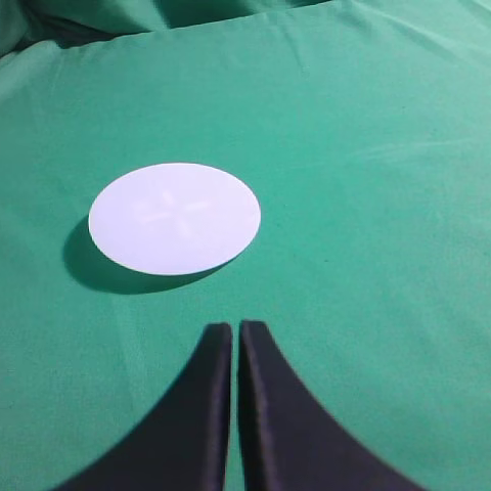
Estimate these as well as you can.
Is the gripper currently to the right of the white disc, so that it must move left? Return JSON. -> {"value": true}
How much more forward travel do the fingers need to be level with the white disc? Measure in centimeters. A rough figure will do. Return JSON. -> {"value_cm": 22}
